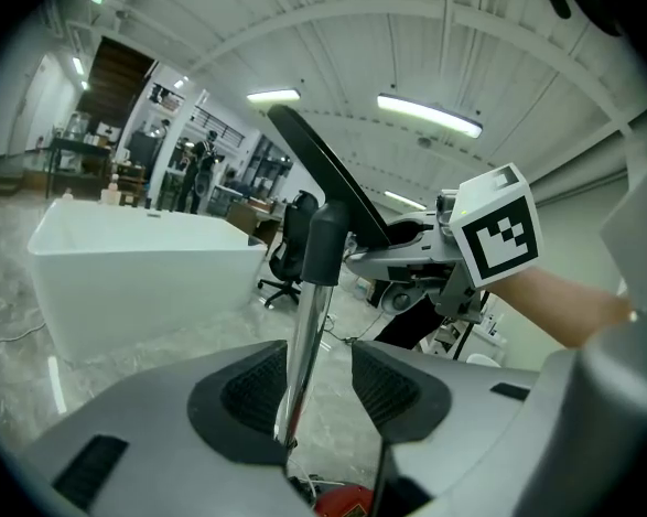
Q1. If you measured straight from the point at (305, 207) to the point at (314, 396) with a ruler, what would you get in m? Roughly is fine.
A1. 1.4

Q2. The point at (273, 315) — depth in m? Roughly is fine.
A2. 1.5

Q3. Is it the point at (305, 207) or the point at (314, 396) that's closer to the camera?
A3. point at (314, 396)

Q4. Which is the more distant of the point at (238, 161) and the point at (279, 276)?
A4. point at (238, 161)

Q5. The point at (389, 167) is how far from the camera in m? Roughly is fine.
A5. 3.5

